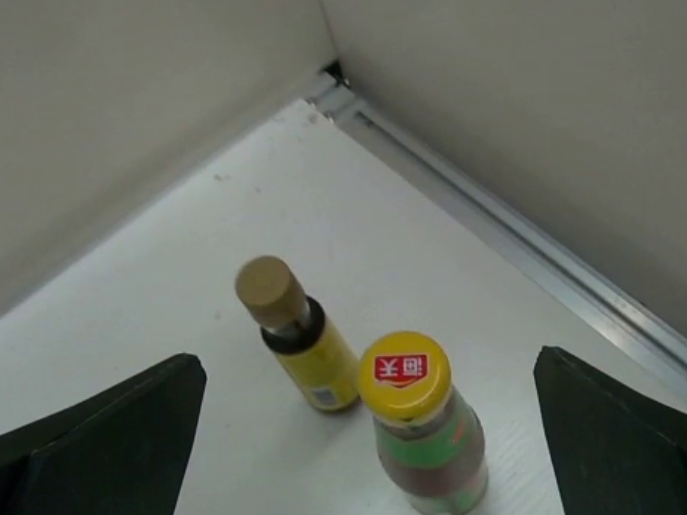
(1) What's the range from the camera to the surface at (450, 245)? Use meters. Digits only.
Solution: 0.45
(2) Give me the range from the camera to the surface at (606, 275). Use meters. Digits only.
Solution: 0.44
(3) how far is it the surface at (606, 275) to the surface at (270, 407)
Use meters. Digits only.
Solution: 0.27
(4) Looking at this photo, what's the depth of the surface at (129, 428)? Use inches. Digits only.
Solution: 4
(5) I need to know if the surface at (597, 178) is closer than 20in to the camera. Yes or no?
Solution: Yes.
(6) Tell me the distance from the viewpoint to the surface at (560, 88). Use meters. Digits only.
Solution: 0.37
